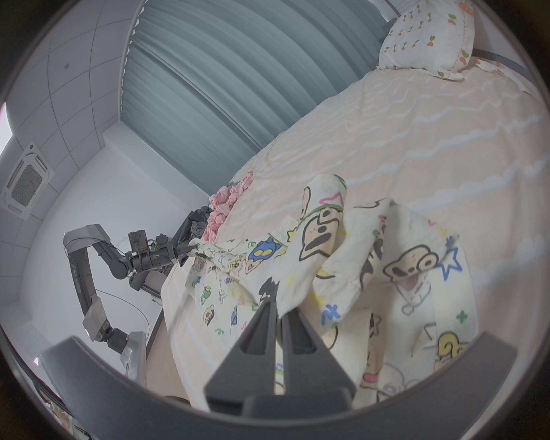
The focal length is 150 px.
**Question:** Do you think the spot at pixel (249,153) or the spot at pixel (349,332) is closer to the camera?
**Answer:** Closer: the spot at pixel (349,332)

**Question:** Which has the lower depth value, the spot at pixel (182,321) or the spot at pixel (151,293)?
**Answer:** The spot at pixel (182,321) is closer to the camera.

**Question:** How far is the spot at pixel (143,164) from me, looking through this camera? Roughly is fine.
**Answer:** Approximately 199cm.

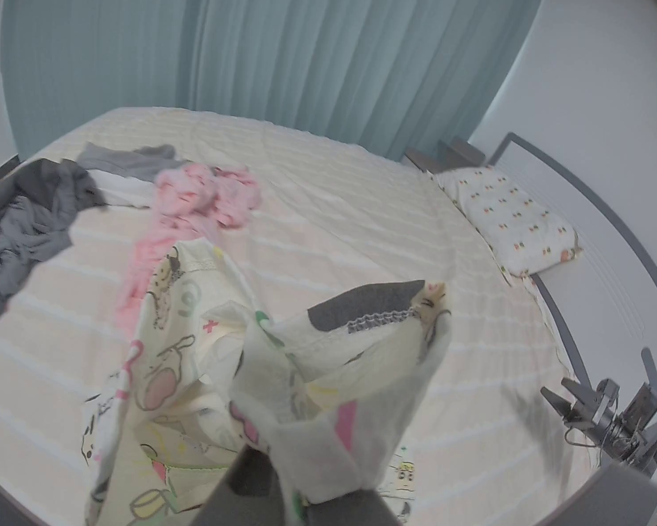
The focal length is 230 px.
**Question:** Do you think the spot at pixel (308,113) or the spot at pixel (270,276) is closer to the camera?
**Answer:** Closer: the spot at pixel (270,276)

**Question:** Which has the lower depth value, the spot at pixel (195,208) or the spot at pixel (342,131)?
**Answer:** The spot at pixel (195,208) is closer to the camera.

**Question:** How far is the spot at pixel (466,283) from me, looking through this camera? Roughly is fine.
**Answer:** Approximately 54cm.

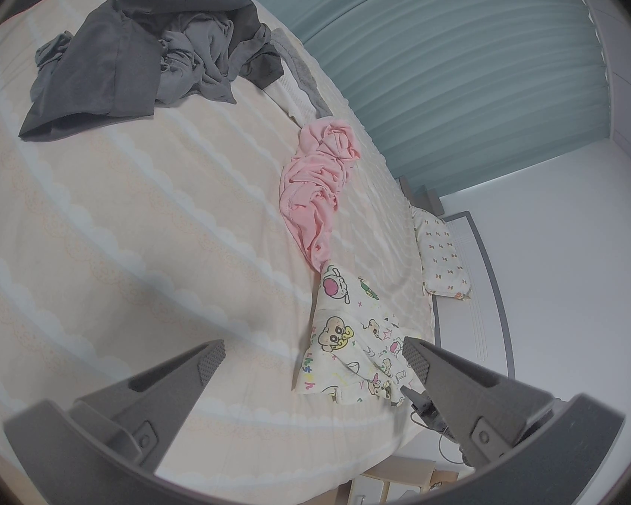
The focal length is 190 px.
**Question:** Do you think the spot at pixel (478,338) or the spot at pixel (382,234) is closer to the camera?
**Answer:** Closer: the spot at pixel (382,234)

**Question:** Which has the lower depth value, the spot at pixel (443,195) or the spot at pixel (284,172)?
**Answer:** The spot at pixel (284,172) is closer to the camera.

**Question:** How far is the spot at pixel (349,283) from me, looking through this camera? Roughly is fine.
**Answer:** Approximately 29cm.

